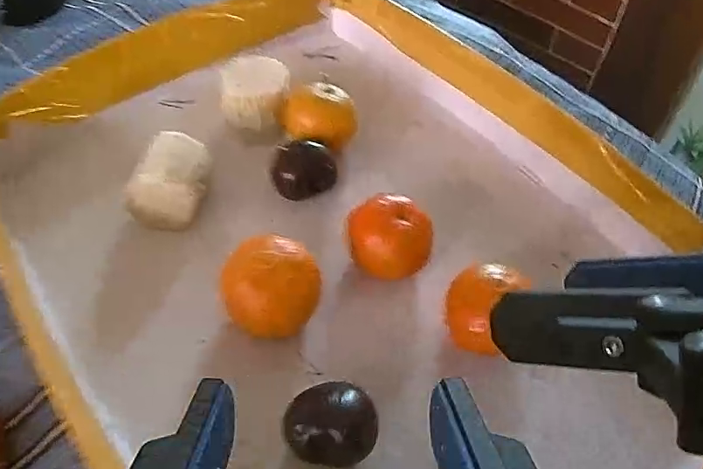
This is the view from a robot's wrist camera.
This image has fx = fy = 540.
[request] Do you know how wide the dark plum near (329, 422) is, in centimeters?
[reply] Edge to edge, the dark plum near (329, 422) spans 3.0 cm.
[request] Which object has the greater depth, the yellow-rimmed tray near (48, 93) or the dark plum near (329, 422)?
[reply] Of the yellow-rimmed tray near (48, 93) and the dark plum near (329, 422), the more remote from the camera is the yellow-rimmed tray.
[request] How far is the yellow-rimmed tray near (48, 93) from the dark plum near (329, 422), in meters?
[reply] In the real scene, the yellow-rimmed tray near (48, 93) and the dark plum near (329, 422) are separated by 0.202 m, point to point.
